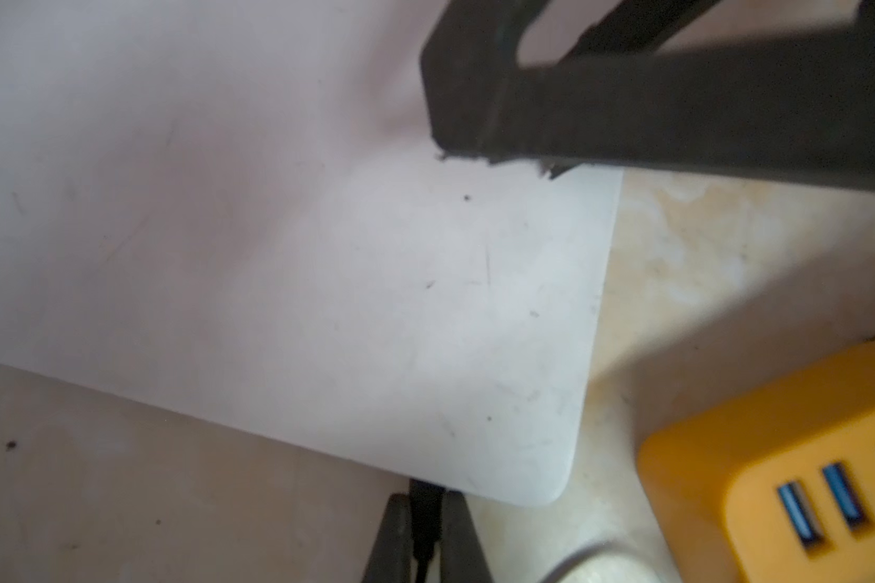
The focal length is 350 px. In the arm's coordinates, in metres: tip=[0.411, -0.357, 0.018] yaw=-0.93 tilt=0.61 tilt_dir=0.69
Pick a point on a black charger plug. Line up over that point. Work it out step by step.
Black charger plug: pixel (427, 519)
Going straight down, the gripper lands at: (423, 511)
Gap right in the picture ≈ 0.002 m
Gap up in the picture ≈ -0.001 m
Picture right, in the arm's axes = (cos(yaw), sin(yaw)) = (cos(-0.93), sin(-0.93)) = (0.598, -0.802)
Picture up, in the arm's axes = (-sin(yaw), cos(yaw)) = (0.802, 0.598)
Move = gap right × picture right + gap up × picture up = 0.002 × (0.598, -0.802) + (-0.001) × (0.802, 0.598) = (0.000, -0.002) m
Goal = tip + move = (0.411, -0.357) + (0.000, -0.002) = (0.411, -0.359) m
Distance to move = √(0.000² + (-0.002)²) = 0.002 m
Lined up already (within 0.02 m)? 0.002 < 0.02, so yes
